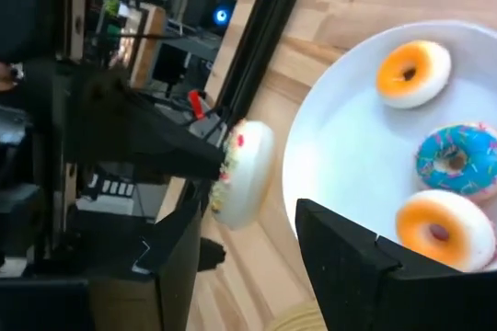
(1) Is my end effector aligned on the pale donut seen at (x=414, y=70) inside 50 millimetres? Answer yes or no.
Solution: No.
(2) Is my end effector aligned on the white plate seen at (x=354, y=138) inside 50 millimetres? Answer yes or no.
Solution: No.
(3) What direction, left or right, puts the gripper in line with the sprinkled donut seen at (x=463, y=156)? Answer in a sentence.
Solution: In this image, the sprinkled donut seen at (x=463, y=156) sits on the gripper's right.
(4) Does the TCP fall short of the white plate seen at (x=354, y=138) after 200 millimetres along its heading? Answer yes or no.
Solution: No.
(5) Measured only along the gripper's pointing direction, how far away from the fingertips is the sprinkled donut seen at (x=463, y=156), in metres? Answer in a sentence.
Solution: Depth-wise, along the approach, the sprinkled donut seen at (x=463, y=156) lies in front of the fingers by 0.070 metres.
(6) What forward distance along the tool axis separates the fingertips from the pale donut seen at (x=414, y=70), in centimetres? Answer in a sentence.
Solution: The approach-axis offset between the TCP and the pale donut seen at (x=414, y=70) is 12.4 centimetres.
